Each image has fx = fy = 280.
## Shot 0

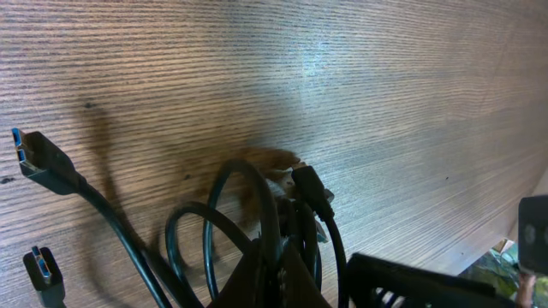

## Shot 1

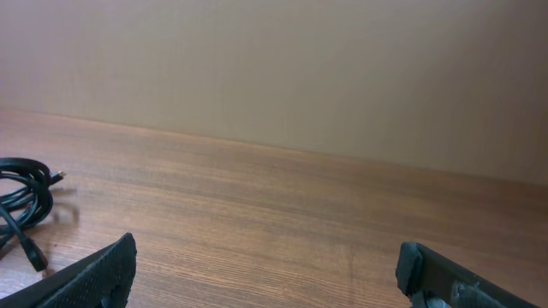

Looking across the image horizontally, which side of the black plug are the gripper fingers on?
right
